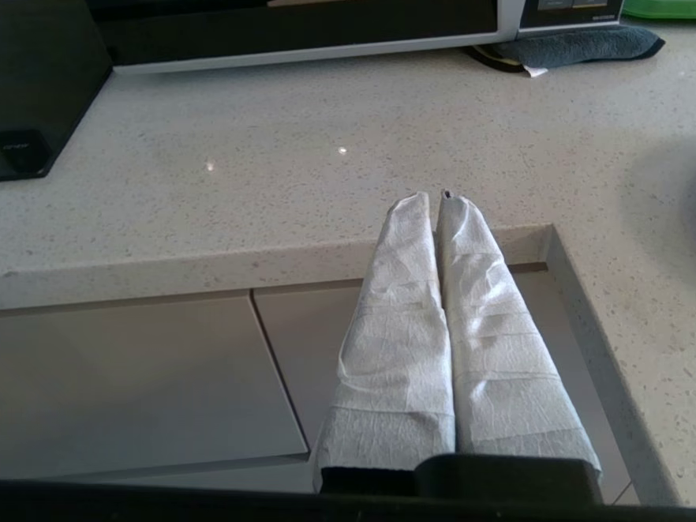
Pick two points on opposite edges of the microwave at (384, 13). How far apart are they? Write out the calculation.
Actual size ≈ 48.3 cm
Opposite edges: (91, 13), (619, 13)
Size in pixels = 619 - 91 = 528 px
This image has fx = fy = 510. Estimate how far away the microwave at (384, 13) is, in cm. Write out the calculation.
Distance = focal length × actual size / size in pixels = 510 × 48.3 / 528 = 46.7 cm
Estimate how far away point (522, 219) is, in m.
0.349
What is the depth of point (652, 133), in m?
0.411
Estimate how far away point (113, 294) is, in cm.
36.1
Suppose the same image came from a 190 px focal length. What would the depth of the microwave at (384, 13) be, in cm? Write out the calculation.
Distance = focal length × actual size / size in pixels = 190 × 48.3 / 528 = 17.4 cm
